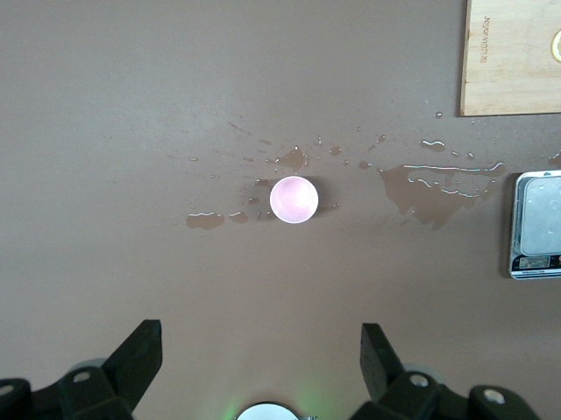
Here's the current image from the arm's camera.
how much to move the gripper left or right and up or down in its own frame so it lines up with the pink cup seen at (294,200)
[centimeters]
2.9 centimeters to the right, then 4.7 centimeters up
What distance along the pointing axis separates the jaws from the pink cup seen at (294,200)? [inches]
About 16.7 inches
